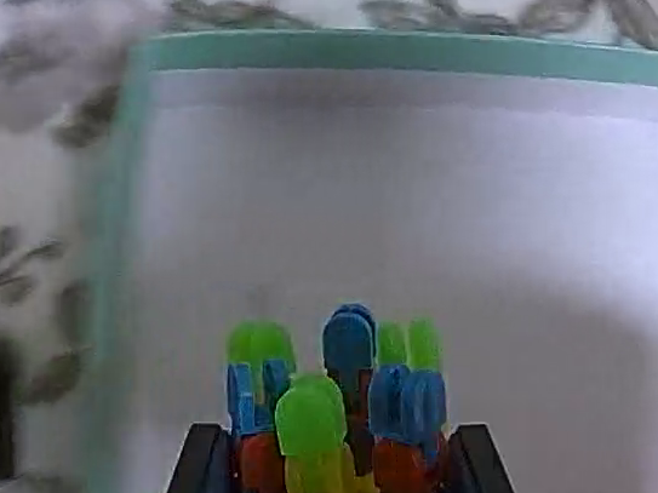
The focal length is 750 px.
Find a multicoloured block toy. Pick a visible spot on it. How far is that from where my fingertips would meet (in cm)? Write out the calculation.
Where the fingertips would meet: at (329, 450), depth ≈ 13.1 cm
Multicoloured block toy: at (337, 453), depth ≈ 10.4 cm
Ahead = object depth - fingertip depth = 10.4 - 13.1 = -2.7 cm
Right of the fingertips ≈ 0.1 cm
Down from the fingertips ≈ -0.7 cm
Total distance = sqrt(ahead^2 + right^2 + down^2) = sqrt((-2.7)^2 + 0.1^2 + (-0.7)^2) = 2.8 cm
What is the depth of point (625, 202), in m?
0.204
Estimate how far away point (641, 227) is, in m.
0.201
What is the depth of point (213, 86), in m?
0.198
